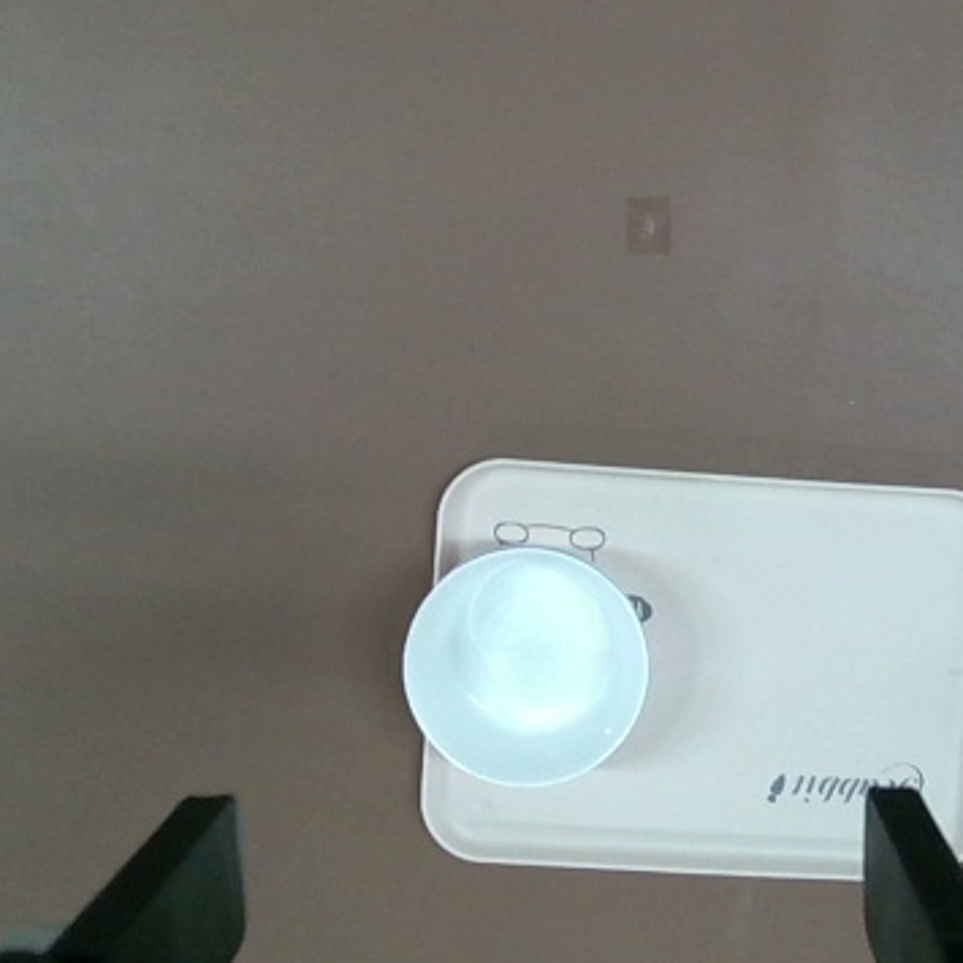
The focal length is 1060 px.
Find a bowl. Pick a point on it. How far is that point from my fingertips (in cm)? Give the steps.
Where the fingertips would meet: pixel (558, 810), depth ~ 16.4 cm
Bowl: pixel (527, 665), depth ~ 55.3 cm
Forward = object depth - fingertip depth = 55.3 - 16.4 = 38.9 cm
Right of the fingertips ~ -4.1 cm
Down from the fingertips ~ 7.1 cm
Distance = sqrt(forward**2 + right**2 + down**2) = sqrt(38.9**2 + (-4.1)**2 + 7.1**2) = 39.8 cm
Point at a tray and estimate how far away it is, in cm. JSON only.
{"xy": [834, 649], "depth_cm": 57.5}
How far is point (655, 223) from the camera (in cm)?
55.8
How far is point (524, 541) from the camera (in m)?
0.564
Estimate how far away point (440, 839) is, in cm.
57.3
